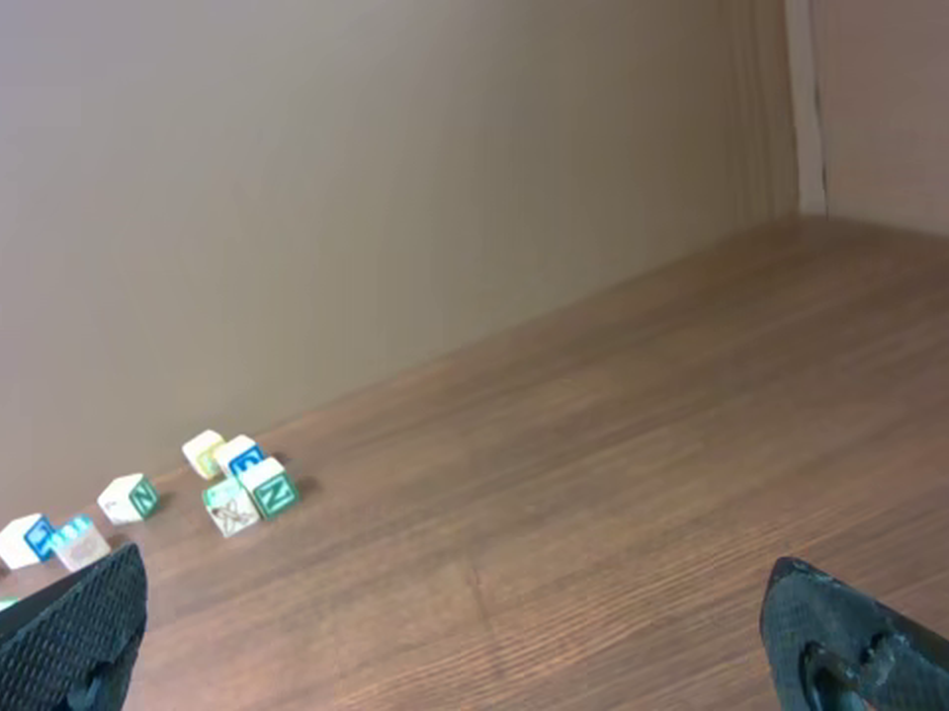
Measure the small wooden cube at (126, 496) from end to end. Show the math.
True span ≈ 4.1 cm
Opposite edges: (115, 479), (141, 518)
Span in pixels = √((141 - 115)² + (518 - 479)²) = 47 px
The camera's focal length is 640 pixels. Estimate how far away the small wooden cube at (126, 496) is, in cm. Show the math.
Distance from the camera = focal length · true span / span in pixels = 640 · 4.1 / 47 = 55.8 cm
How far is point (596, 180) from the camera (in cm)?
62.7
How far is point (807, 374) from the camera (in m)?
0.435
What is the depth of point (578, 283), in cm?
66.2
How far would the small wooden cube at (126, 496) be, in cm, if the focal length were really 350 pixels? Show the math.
Distance from the camera = focal length · true span / span in pixels = 350 · 4.1 / 47 = 30.5 cm
